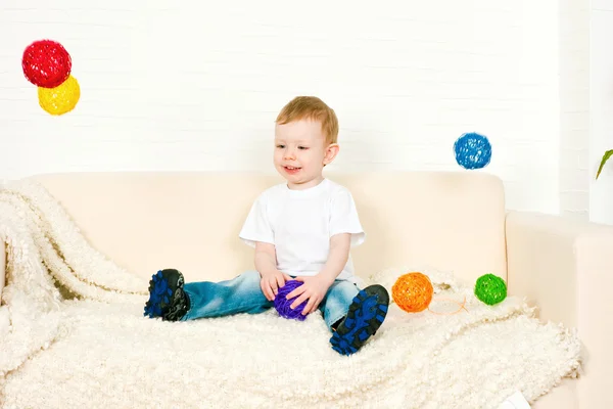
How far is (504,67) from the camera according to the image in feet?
8.67

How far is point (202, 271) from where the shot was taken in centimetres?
212

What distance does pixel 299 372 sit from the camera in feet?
4.75

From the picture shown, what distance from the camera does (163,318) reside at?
1.72 meters

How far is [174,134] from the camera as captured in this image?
253cm

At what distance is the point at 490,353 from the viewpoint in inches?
59.5

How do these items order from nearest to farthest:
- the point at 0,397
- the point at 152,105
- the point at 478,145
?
1. the point at 0,397
2. the point at 478,145
3. the point at 152,105

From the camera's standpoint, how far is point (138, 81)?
2500mm

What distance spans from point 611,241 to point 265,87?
1.37 metres

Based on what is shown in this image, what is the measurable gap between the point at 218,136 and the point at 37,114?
0.63m

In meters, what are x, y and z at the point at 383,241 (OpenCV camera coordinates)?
(0.23, 0.11, 2.15)

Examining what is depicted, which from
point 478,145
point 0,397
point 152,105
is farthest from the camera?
point 152,105

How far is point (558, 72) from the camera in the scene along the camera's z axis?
2.64 metres

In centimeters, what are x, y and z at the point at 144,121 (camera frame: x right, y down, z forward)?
(-57, -29, 252)

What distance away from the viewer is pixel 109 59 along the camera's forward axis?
2.49 metres

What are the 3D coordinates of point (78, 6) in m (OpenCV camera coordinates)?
(-0.80, -0.69, 2.48)

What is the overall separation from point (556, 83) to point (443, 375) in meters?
1.55

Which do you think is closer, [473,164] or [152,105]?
[473,164]

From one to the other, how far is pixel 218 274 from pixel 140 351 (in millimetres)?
639

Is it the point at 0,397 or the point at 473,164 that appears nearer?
the point at 0,397

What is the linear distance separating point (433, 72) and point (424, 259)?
81 centimetres

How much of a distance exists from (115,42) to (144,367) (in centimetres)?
139

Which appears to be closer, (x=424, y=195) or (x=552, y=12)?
(x=424, y=195)
